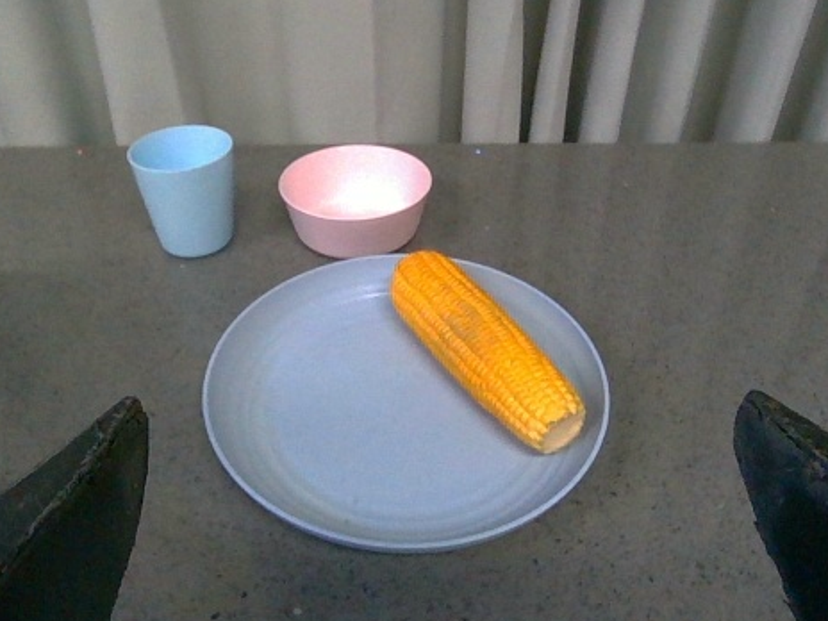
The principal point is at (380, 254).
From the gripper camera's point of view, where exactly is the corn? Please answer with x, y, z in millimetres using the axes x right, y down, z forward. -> [43, 36, 417]
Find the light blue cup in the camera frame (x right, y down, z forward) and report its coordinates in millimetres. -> [-144, -21, 541]
